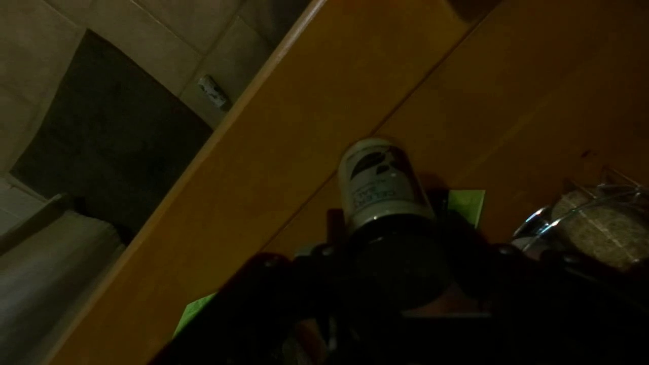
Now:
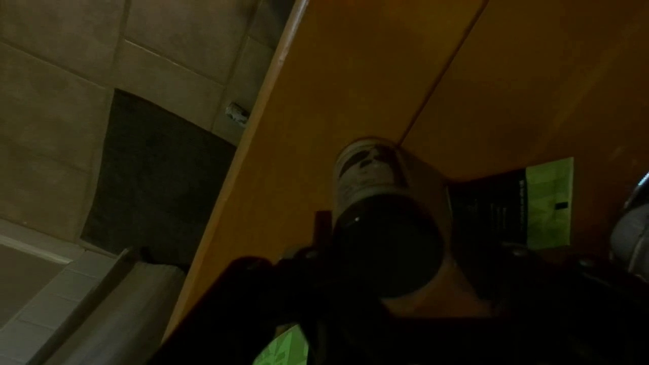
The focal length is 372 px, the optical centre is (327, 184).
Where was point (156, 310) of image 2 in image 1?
[80, 262]
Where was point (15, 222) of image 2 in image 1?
out of view
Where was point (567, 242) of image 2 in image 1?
hidden
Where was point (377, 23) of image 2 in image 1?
[363, 48]
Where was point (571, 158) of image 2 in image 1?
[483, 190]
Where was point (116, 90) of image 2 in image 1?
[89, 31]
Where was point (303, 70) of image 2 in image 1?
[296, 69]
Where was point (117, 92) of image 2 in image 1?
[89, 33]
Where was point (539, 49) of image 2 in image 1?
[477, 102]
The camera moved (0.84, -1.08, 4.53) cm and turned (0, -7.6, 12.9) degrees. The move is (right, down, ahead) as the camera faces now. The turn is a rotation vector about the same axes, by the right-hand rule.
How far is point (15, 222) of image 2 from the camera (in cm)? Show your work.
Match in image 1: out of view, so can't triangulate
Depth by eye: about 135.0 cm
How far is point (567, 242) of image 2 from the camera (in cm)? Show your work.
Match in image 1: hidden, so can't triangulate
Depth by eye: about 25.6 cm
